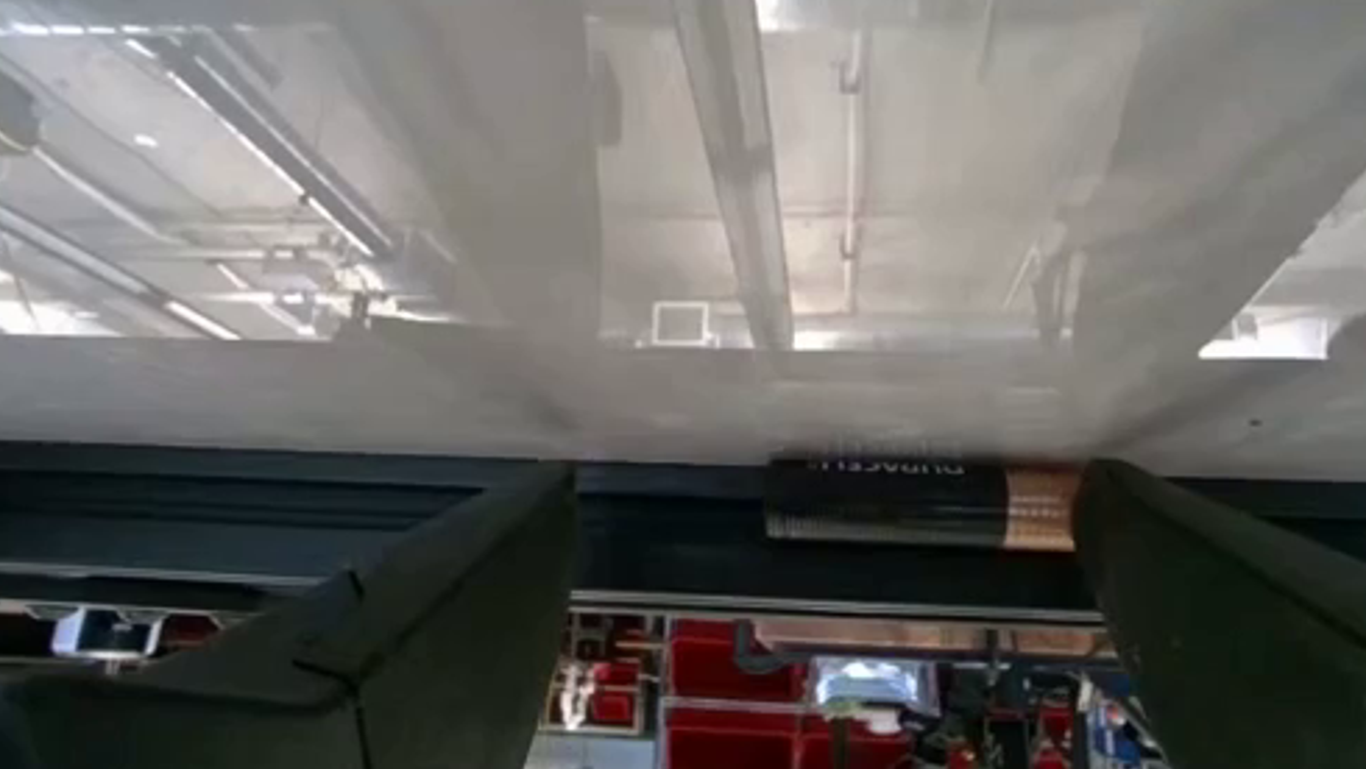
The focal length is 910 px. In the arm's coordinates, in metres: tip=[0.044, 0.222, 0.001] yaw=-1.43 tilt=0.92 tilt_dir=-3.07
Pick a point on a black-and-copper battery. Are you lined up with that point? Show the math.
Black-and-copper battery: pixel (871, 500)
Where the gripper would land, going straight down: (833, 438)
Error right in the picture ~ 0.005 m
Error up in the picture ~ -0.005 m
Picture right, in the arm's axes = (cos(yaw), sin(yaw)) = (cos(-1.43), sin(-1.43)) = (0.140, -0.990)
Picture up, in the arm's axes = (-sin(yaw), cos(yaw)) = (0.990, 0.140)
Move = error right * picture right + error up * picture up = 0.005 * (0.140, -0.990) + (-0.005) * (0.990, 0.140) = (-0.004, -0.006) m
Goal = tip + move = (0.044, 0.222) + (-0.004, -0.006) = (0.040, 0.216) m
Length of the move = sqrt((-0.004)**2 + (-0.006)**2) = 0.007 m
Lined up (within 0.02 m)? 0.007 < 0.02, so yes
